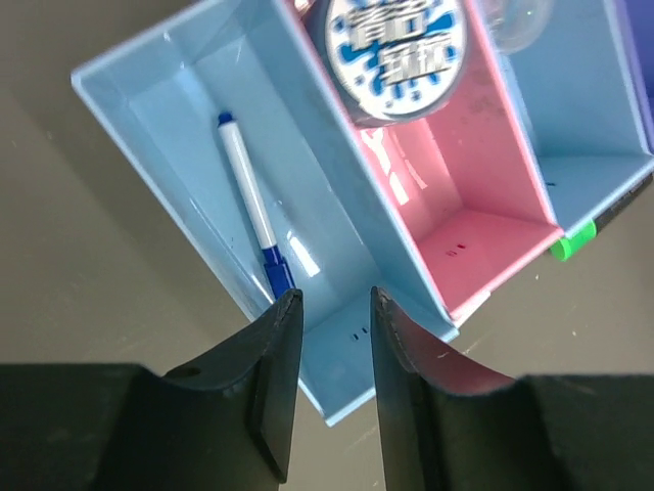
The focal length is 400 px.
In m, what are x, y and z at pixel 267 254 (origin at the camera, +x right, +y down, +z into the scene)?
(-0.035, 0.004, 0.216)

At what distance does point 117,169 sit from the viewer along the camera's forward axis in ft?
0.643

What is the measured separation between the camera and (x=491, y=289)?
7.58 inches

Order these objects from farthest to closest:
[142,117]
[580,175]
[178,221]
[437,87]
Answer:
[580,175] > [142,117] > [437,87] > [178,221]

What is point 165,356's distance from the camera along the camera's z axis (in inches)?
8.75

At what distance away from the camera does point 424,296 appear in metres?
0.193

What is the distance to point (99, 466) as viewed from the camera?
3.0cm

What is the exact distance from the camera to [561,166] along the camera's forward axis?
256 mm

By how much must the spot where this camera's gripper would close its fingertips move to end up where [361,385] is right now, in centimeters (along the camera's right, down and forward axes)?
(1.2, 4.5, 3.5)

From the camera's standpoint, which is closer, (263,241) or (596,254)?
(263,241)

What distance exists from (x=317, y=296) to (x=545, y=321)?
19.8 centimetres

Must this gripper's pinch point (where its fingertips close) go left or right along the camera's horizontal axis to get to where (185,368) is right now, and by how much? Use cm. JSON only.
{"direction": "left", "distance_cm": 3.0}

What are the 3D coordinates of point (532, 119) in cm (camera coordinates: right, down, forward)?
(13.5, -8.5, 26.5)

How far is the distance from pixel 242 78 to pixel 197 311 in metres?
0.127

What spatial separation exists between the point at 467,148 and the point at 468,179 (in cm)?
2.4

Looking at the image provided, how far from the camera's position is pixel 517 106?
26.3 centimetres

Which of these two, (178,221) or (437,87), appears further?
(437,87)

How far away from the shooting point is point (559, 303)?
320mm

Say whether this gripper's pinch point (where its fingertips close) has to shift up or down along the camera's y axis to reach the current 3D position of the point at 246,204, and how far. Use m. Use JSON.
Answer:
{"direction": "up", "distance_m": 0.041}

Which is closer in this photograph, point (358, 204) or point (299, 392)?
point (358, 204)

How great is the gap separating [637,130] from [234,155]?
0.705ft

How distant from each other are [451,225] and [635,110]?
0.368 ft

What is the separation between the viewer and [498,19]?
20.5 cm

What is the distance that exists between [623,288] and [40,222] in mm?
425

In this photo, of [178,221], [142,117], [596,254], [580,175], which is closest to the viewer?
[178,221]

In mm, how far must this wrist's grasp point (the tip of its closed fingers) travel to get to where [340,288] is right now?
96

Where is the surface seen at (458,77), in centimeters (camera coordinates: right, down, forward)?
(5.3, -7.1, 16.6)
